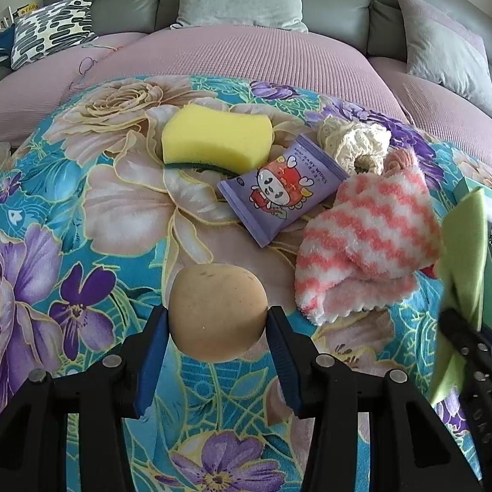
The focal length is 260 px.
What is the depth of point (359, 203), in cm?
14.5
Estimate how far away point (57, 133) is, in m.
0.28
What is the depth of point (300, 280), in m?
0.16
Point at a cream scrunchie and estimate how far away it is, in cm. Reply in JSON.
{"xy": [354, 146], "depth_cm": 20.4}
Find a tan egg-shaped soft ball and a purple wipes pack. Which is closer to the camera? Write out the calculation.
Tan egg-shaped soft ball: pixel (216, 313), depth ≈ 10.9 cm
Purple wipes pack: pixel (283, 185), depth ≈ 19.0 cm
Depths: 10.9 < 19.0
Closer to the camera: tan egg-shaped soft ball
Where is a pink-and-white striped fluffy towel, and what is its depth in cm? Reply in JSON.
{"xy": [363, 248], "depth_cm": 14.0}
